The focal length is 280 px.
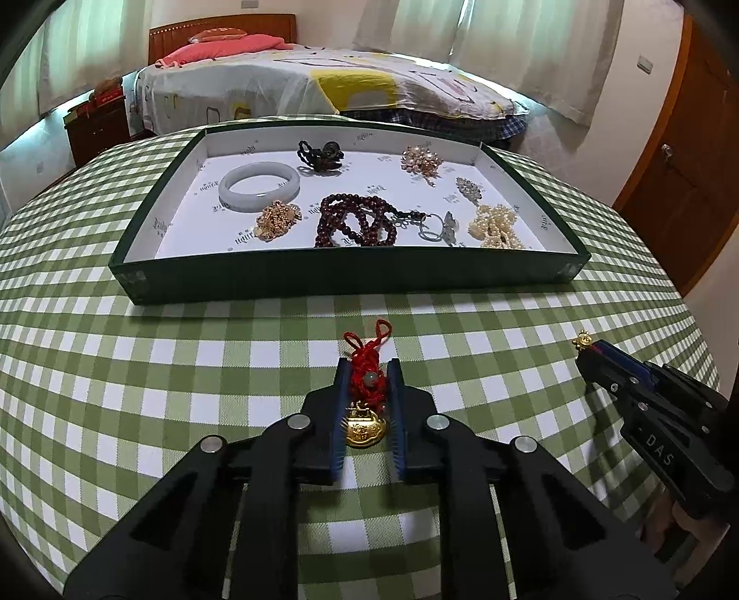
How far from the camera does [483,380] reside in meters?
0.138

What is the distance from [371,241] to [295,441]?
13.4 centimetres

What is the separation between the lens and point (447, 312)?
16.4cm

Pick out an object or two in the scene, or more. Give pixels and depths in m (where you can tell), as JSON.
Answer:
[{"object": "nightstand", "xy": [97, 129]}, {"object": "red knotted cord", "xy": [365, 385]}, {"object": "brooch", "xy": [420, 162], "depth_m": 0.271}, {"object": "green tray", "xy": [346, 273], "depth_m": 0.143}, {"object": "bed", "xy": [323, 88], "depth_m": 0.386}, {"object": "gold chain", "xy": [277, 219]}]

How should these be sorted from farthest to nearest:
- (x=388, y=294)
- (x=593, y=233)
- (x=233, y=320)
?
1. (x=593, y=233)
2. (x=388, y=294)
3. (x=233, y=320)

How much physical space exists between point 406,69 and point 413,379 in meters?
1.116

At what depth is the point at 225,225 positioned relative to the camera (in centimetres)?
18.0

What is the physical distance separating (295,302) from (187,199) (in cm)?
15.0

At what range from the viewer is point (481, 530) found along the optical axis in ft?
0.132

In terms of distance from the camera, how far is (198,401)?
10.7cm

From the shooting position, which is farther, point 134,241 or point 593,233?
point 593,233

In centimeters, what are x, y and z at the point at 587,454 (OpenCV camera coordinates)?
(12.9, 9.3, 11.2)

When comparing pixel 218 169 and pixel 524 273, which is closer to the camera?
pixel 524 273

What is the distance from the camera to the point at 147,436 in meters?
0.089

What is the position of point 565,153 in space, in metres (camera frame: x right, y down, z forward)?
(1.116, -0.830, 1.184)

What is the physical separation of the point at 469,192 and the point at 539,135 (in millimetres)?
1546

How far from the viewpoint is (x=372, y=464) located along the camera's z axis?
10.5cm

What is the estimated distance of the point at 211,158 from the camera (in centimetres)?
24.4
